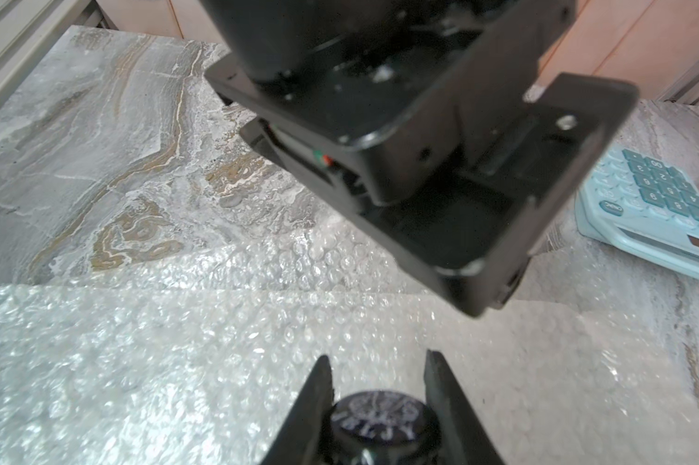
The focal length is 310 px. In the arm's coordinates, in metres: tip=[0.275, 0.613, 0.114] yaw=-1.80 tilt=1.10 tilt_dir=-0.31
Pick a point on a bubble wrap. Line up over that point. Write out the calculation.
Bubble wrap: pixel (122, 381)
Spot straight below the gripper: (356, 400)
Error right in the picture ~ -0.117 m
Error up in the picture ~ 0.005 m
Picture right, in the arm's axes = (cos(yaw), sin(yaw)) = (cos(-1.80), sin(-1.80)) = (-0.227, -0.974)
Picture up, in the arm's axes = (-sin(yaw), cos(yaw)) = (0.974, -0.227)
Move = error right * picture right + error up * picture up = -0.117 * (-0.227, -0.974) + 0.005 * (0.974, -0.227) = (0.031, 0.113) m
Goal = tip + move = (0.275, 0.613) + (0.031, 0.113) = (0.306, 0.726) m
Distance to move = sqrt(0.031**2 + 0.113**2) = 0.117 m
Lined up already (within 0.02 m)? 0.117 >= 0.02, so no
